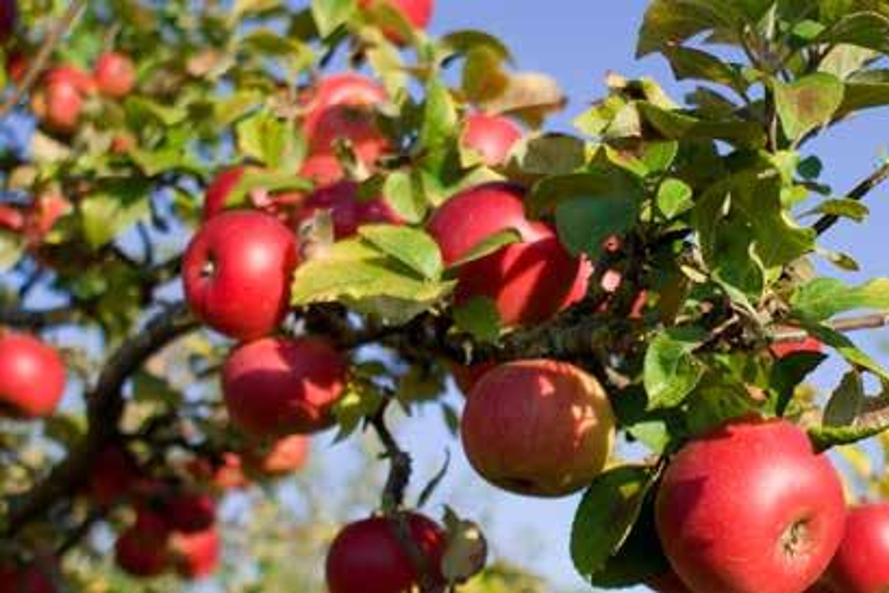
The real width of the ripe apple near (537, 429) is roughly 0.075 m.
